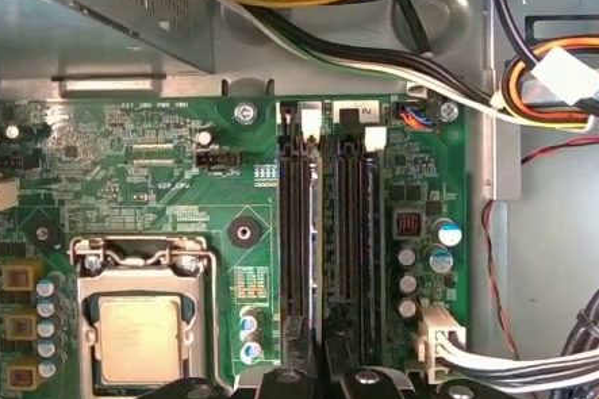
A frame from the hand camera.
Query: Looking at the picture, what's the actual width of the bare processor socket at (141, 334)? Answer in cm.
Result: around 3.1 cm
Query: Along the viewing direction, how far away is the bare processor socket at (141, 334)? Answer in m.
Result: around 0.192 m
